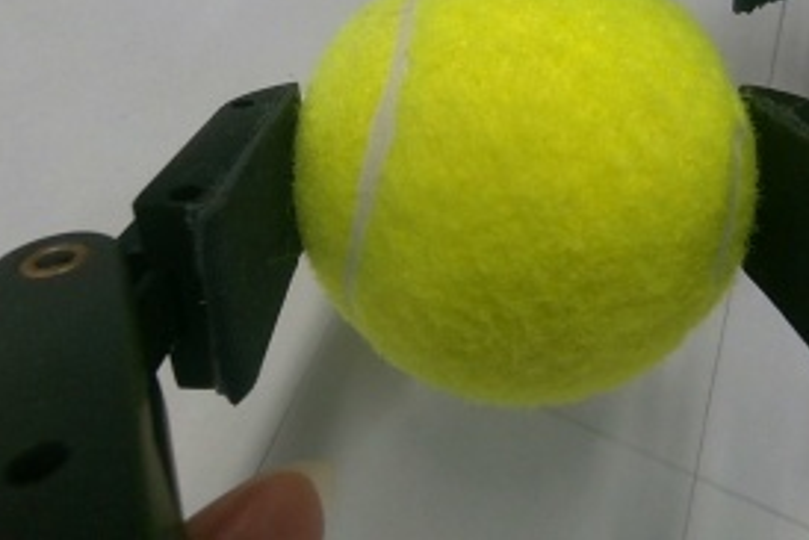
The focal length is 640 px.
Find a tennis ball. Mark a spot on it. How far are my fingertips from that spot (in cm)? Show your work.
Where the fingertips would meet: pixel (503, 158), depth: about 10.8 cm
Tennis ball: pixel (524, 181), depth: about 7.1 cm
Ahead = object depth - fingertip depth = 7.1 - 10.8 = -3.7 cm
Right of the fingertips: about 0.1 cm
Down from the fingertips: about 0.4 cm
Straight-line distance = sqrt(ahead^2 + right^2 + down^2) = sqrt((-3.7)^2 + 0.1^2 + 0.4^2) = 3.7 cm
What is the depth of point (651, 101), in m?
0.073
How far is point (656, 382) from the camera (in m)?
0.159
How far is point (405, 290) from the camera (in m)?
0.077
